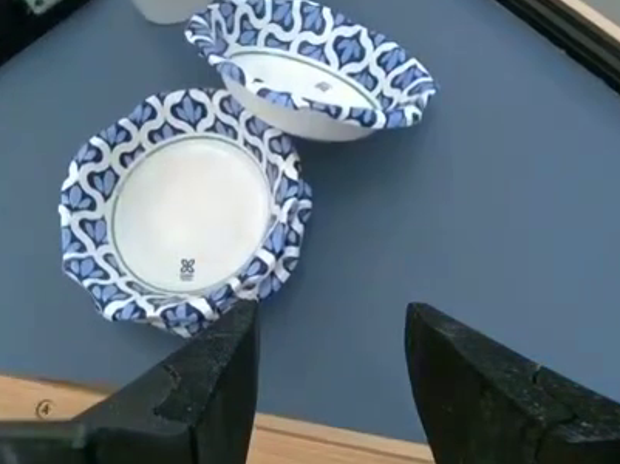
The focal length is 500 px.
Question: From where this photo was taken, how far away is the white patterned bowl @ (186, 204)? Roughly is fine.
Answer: About 0.40m.

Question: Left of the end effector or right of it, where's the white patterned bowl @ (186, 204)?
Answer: Left.

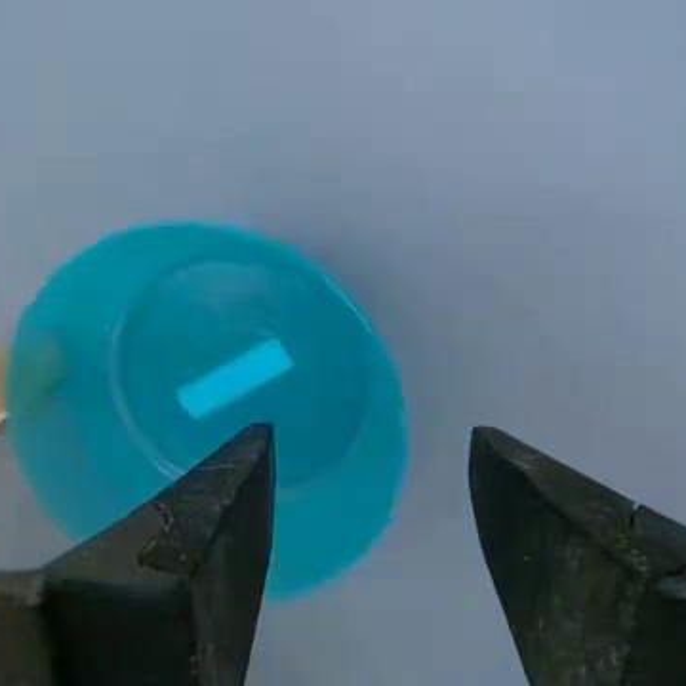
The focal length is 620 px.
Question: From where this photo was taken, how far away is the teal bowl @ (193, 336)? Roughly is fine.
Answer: About 0.21m.

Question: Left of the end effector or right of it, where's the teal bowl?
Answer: Left.

